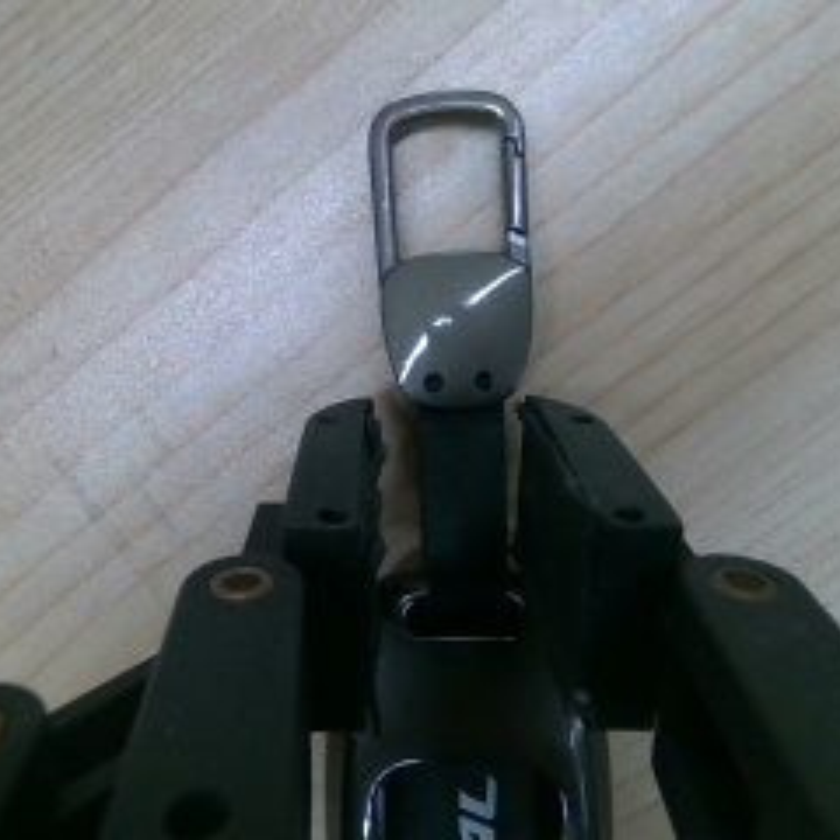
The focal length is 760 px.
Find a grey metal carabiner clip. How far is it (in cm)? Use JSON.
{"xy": [456, 295], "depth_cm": 8.7}
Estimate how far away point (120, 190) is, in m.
0.113
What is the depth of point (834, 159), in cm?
10.4
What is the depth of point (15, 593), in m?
0.126
